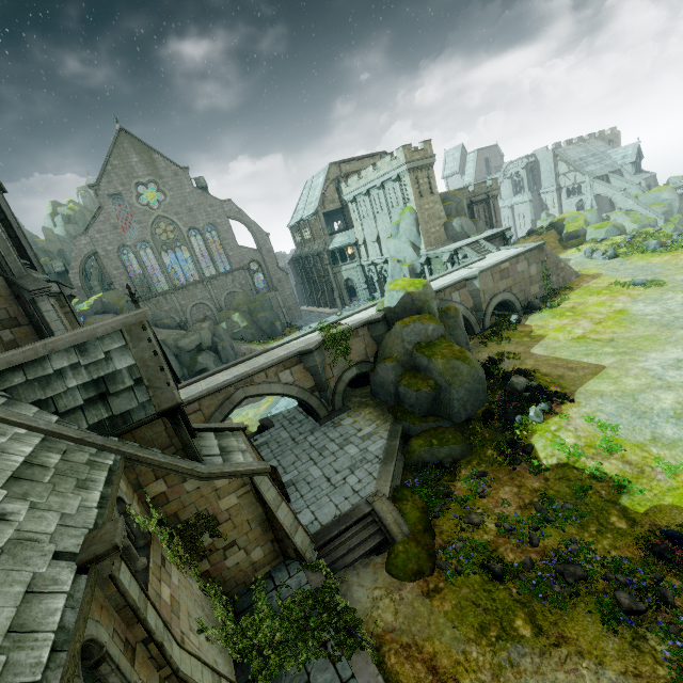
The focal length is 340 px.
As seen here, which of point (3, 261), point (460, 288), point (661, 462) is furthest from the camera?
point (460, 288)

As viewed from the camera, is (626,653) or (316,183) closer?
(626,653)

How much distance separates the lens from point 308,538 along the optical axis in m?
13.1

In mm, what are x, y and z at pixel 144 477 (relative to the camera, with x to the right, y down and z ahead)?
(-5977, 4131, 10367)

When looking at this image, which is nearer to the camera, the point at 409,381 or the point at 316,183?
the point at 409,381

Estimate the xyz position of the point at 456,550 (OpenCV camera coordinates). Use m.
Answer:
(4.17, 7.58, 12.41)

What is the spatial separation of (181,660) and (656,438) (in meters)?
17.5

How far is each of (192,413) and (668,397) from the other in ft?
74.4

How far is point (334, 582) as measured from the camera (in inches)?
474

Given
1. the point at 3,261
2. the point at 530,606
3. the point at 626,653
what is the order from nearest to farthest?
the point at 626,653 → the point at 530,606 → the point at 3,261

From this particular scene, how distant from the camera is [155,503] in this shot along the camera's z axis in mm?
10594

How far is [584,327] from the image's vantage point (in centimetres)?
2325

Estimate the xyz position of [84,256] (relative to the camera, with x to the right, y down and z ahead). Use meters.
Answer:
(-31.59, -10.44, 42.03)

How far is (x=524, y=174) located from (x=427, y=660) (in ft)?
251

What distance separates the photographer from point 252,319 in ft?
158

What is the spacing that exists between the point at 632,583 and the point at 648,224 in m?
64.9

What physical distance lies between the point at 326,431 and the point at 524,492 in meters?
10.9

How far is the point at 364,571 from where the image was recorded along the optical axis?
41.5 ft

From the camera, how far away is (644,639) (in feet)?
28.8

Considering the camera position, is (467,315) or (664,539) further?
(467,315)

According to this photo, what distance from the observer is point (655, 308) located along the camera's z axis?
2262 cm

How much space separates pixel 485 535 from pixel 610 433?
277 inches

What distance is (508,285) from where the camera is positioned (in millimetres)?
28688
